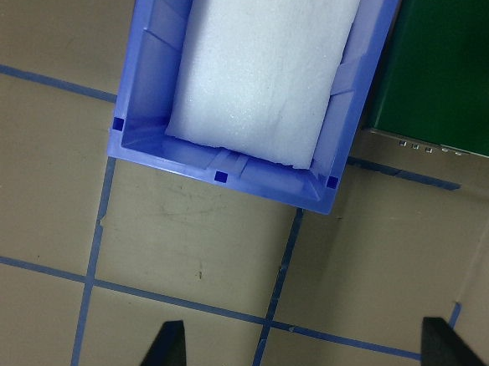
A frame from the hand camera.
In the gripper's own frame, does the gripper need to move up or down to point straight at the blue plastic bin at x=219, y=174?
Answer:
up
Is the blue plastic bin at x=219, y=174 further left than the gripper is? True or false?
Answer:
true
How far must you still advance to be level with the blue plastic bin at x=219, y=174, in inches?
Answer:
roughly 7.1 in
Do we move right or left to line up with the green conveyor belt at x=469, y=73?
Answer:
right
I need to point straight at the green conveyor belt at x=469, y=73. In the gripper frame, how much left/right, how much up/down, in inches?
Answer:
right by 7.2 in, up by 5.9 in
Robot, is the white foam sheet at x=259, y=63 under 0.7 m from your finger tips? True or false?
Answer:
true
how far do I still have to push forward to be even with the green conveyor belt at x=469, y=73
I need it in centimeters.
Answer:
roughly 23.6 cm
